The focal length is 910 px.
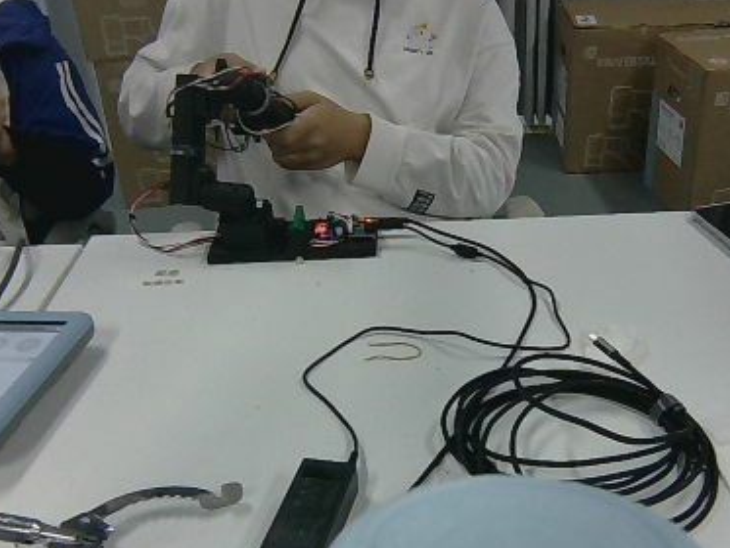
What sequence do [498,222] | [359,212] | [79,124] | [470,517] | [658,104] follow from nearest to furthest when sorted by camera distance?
[470,517], [498,222], [359,212], [79,124], [658,104]

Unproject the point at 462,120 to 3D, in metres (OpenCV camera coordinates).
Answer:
(0.154, -0.239, 1.434)

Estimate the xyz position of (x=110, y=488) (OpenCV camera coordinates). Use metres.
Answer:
(-0.207, 0.175, 0.749)

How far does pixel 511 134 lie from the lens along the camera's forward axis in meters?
1.471

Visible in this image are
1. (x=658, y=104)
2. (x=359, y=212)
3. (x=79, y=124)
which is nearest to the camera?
(x=359, y=212)

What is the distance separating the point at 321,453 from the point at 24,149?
0.840 metres

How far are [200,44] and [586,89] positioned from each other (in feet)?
5.726

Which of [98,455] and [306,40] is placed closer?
[98,455]

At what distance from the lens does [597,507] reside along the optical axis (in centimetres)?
13.1

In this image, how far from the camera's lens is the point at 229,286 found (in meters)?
1.030

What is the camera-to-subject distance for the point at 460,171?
1382 mm

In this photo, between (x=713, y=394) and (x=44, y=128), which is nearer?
(x=713, y=394)

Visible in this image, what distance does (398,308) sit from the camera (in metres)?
0.963

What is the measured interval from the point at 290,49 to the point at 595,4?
6.404ft

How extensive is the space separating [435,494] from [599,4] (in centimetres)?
313.8

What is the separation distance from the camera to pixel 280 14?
1391 millimetres

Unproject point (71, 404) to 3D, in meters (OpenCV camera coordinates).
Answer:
(-0.270, 0.121, 0.858)

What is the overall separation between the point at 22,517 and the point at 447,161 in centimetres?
84.5

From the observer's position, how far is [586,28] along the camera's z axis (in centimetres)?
280.7

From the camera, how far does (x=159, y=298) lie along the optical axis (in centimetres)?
101.5

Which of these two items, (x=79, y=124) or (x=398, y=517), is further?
(x=79, y=124)

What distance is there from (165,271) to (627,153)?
87.42 inches

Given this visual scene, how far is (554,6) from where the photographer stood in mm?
3142
